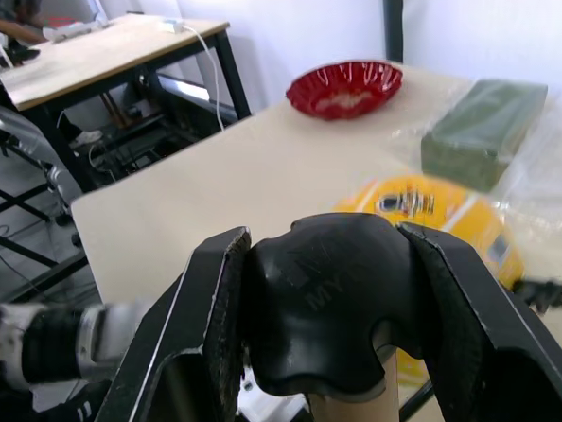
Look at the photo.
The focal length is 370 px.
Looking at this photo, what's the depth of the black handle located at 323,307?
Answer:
0.071 metres
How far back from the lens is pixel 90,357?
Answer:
0.301 metres
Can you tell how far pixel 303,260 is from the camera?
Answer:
0.078 metres
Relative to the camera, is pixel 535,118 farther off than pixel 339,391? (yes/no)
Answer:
Yes
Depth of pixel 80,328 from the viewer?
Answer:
0.306 metres
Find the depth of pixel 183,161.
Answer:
0.779 metres
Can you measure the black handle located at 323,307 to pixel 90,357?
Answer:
0.300 metres
